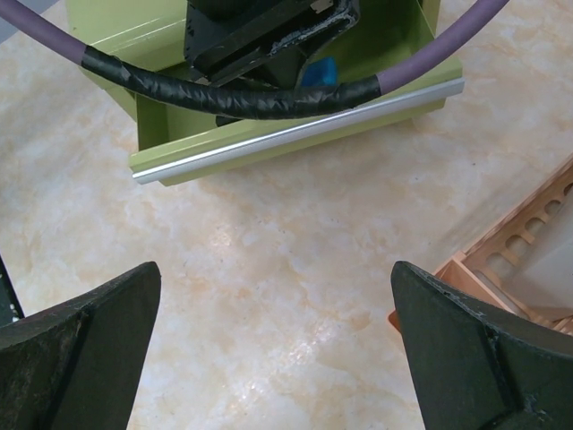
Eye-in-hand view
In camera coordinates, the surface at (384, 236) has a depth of 364 millimeters.
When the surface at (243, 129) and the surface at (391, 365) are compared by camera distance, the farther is the surface at (391, 365).
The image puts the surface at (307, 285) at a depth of 363 millimeters.
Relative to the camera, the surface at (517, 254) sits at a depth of 331 millimeters.
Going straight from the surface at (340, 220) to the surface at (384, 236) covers 44 millimeters.
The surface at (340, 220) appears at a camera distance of 379 millimeters.
